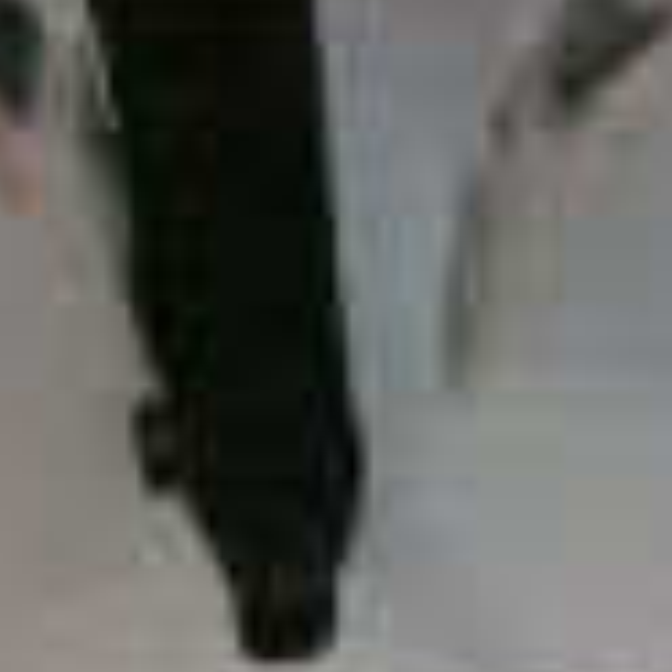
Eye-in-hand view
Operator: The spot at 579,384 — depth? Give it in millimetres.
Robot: 285 mm
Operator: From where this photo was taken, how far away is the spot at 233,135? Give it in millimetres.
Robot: 153 mm
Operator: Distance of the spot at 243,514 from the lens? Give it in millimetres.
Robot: 189 mm
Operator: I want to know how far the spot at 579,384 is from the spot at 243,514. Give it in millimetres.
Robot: 124 mm
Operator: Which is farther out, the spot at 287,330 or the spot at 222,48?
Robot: the spot at 287,330
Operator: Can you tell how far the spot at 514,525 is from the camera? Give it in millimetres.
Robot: 303 mm
